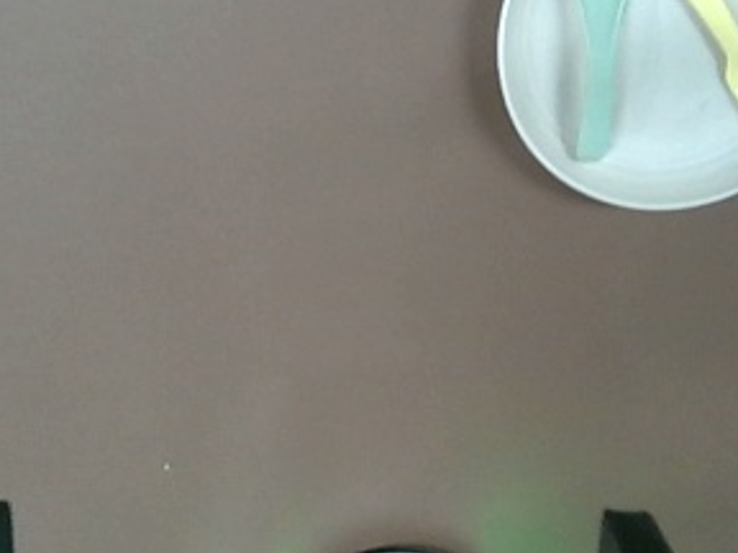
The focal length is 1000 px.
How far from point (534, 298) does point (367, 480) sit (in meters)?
0.172

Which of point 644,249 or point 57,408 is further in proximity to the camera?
point 57,408

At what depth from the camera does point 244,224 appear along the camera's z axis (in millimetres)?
594

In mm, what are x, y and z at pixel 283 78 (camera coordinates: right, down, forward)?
(-48, -112, 553)

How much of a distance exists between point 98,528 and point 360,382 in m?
0.215

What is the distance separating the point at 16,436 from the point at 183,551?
141 millimetres

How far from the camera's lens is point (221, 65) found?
0.550 meters

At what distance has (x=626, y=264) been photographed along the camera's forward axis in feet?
2.003

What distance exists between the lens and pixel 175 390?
25.49 inches

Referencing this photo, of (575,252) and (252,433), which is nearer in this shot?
(575,252)

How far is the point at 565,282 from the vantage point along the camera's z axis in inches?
24.23

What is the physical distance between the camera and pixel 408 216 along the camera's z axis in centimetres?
59.3

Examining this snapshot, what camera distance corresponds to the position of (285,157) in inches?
22.65

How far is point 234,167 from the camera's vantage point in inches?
22.74

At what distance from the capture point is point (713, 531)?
706 millimetres

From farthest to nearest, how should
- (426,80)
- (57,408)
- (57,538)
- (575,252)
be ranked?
(57,538)
(57,408)
(575,252)
(426,80)

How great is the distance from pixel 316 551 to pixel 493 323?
8.44 inches

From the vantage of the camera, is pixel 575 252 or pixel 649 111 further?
pixel 575 252

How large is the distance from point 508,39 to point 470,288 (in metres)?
0.158

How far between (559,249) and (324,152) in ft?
0.511

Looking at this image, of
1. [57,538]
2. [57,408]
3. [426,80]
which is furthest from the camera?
[57,538]

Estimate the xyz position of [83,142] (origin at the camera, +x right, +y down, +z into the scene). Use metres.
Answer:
(-0.165, -0.078, 0.569)

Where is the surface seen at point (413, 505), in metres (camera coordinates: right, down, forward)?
(0.031, 0.155, 0.692)
